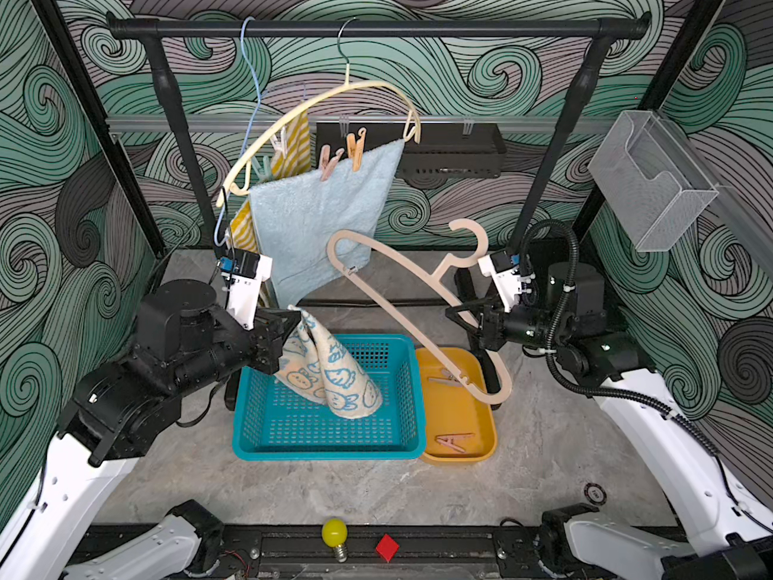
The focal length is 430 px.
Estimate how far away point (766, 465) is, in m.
0.700
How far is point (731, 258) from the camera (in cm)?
75.9
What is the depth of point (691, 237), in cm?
84.1
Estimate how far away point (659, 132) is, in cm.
88.0
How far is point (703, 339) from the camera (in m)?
0.820
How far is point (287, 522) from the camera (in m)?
0.788
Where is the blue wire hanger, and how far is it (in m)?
(218, 224), 0.561 m
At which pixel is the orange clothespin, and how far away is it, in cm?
(355, 148), 67.0 cm
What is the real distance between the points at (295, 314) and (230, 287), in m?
0.120
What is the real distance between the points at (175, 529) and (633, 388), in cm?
63.4
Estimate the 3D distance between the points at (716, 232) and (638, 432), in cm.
54.0
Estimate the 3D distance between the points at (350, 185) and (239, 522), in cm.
63.7
